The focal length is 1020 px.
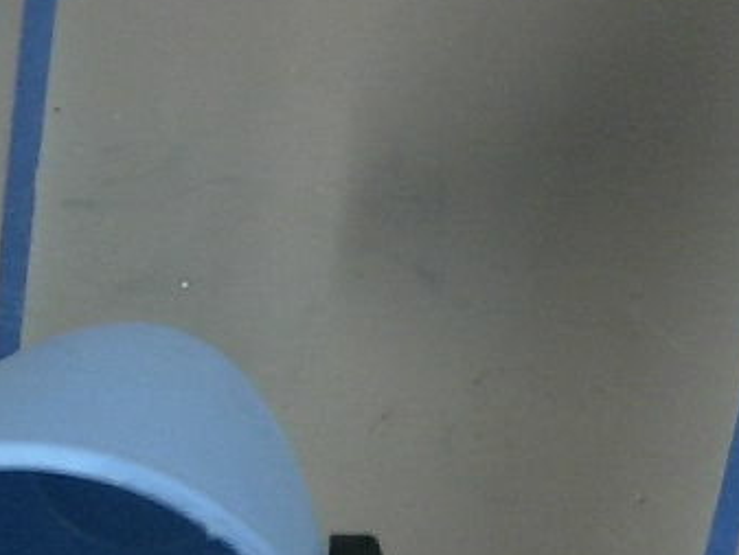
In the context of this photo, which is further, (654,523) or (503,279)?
(654,523)

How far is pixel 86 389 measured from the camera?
16.5cm

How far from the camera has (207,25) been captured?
0.301 metres

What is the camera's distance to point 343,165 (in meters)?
0.312

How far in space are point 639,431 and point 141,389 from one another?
20.5cm

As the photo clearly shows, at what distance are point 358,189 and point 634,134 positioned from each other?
0.084 m

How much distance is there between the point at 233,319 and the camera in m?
0.322

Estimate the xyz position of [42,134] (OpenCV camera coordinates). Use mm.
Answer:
(-101, -44, 305)

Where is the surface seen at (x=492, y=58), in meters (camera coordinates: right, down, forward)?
(0.036, -0.065, 0.307)

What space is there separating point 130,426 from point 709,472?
0.244m

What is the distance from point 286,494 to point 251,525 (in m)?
0.053

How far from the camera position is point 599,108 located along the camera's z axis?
31.2 centimetres

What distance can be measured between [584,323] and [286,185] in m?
0.102

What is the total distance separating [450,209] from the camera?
1.040ft

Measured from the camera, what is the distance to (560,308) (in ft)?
1.069

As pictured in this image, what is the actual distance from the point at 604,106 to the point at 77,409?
0.211 meters

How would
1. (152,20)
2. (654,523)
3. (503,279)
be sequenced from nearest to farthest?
1. (152,20)
2. (503,279)
3. (654,523)

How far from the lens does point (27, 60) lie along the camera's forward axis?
30.0 centimetres

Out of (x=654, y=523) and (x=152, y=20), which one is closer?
(x=152, y=20)

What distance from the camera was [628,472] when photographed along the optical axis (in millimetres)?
339

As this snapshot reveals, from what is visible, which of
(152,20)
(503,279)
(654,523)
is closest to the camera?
(152,20)

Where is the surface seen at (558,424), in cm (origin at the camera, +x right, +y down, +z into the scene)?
(5.9, 4.6, 33.5)

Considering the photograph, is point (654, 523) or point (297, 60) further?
point (654, 523)
